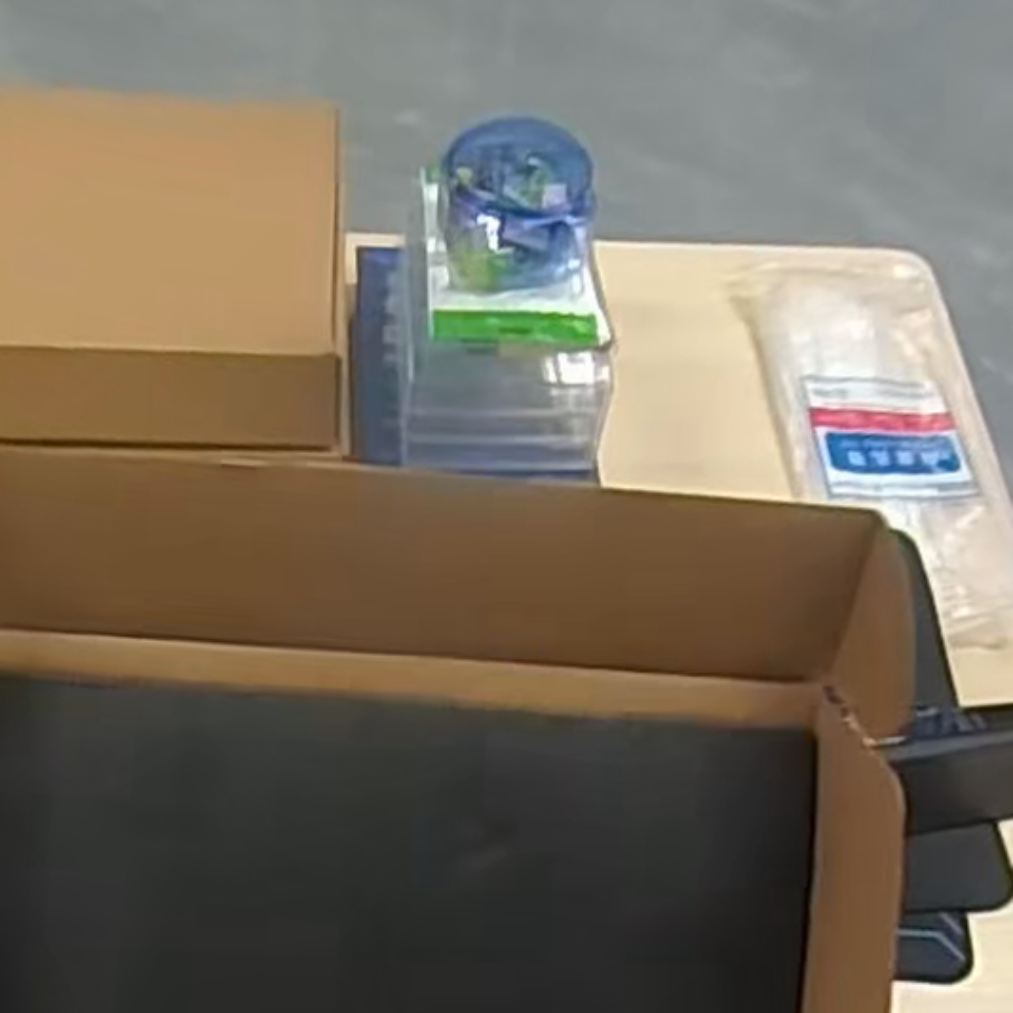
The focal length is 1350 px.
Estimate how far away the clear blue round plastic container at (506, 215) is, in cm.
94.5
